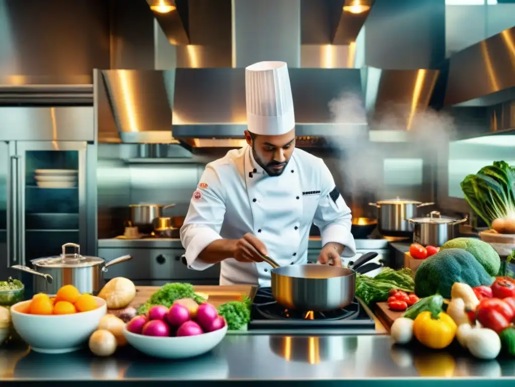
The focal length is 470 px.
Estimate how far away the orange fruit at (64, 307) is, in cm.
126.1
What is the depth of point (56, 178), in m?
3.799
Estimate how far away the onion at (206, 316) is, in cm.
124.2
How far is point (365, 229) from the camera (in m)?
3.828
